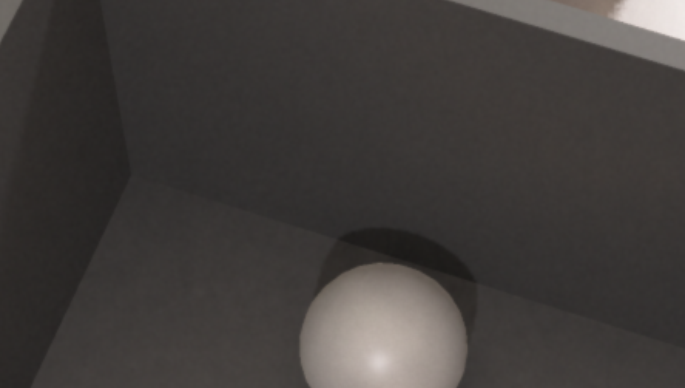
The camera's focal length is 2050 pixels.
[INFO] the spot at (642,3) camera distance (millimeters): 803
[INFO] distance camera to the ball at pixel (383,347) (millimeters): 666
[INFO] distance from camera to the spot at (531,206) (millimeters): 679
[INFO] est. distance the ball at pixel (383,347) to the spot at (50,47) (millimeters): 144
